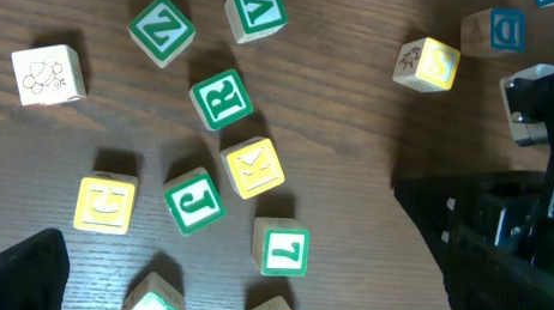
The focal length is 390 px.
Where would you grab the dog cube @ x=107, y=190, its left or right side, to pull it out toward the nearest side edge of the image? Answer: left
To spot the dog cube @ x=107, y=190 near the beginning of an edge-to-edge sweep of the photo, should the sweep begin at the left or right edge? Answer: left
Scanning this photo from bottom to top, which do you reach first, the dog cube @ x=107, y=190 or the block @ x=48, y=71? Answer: the dog cube
